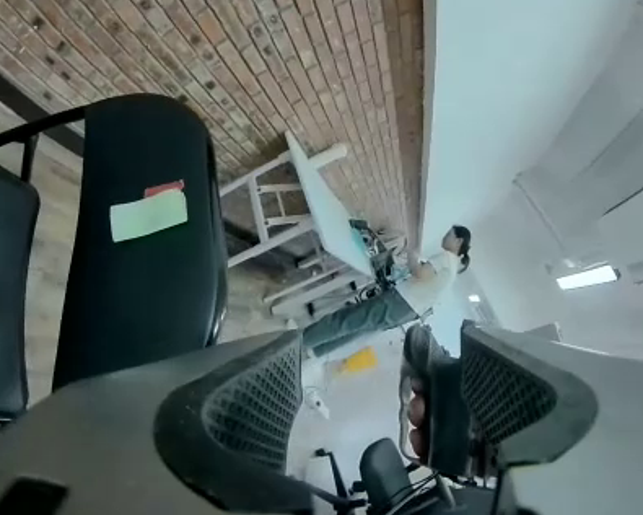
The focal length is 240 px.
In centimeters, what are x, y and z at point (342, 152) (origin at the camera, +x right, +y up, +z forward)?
(9.2, 52.0, 114.9)

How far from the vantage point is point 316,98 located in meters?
0.878

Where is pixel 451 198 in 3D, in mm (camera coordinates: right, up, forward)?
(1199, 535, 2014)

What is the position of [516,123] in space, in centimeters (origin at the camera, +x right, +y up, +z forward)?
(130.4, 89.3, 116.3)

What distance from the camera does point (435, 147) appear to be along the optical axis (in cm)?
120.0

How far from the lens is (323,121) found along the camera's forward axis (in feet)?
3.282

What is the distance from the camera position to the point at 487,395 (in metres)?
0.067

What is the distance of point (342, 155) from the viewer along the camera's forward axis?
1.160 metres

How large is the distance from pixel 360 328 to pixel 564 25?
208.0 centimetres

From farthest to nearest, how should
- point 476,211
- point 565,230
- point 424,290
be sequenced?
1. point 476,211
2. point 565,230
3. point 424,290

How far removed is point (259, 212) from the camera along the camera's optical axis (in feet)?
3.191

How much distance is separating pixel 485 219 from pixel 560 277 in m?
1.462

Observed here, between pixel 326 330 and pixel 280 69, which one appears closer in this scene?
pixel 280 69

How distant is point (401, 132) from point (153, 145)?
1.286 m

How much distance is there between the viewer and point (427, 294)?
57.10 inches

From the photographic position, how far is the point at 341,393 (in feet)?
6.861

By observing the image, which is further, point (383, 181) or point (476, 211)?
point (476, 211)

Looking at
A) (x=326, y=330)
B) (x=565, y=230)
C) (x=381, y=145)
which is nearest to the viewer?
(x=381, y=145)

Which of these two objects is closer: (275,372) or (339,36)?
(275,372)

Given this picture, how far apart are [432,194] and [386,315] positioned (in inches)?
40.91

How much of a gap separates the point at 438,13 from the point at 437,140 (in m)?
0.742

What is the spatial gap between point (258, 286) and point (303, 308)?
23.46 inches

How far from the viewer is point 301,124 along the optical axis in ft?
3.244
